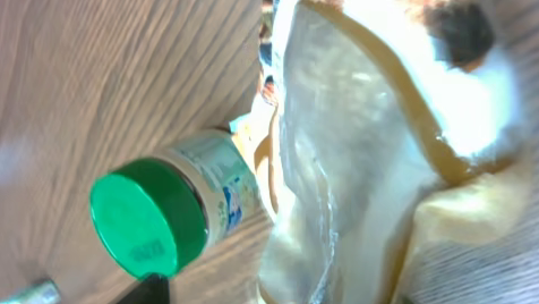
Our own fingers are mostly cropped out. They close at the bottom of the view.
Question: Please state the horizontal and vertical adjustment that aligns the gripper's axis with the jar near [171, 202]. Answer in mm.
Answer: Left 51 millimetres / down 23 millimetres

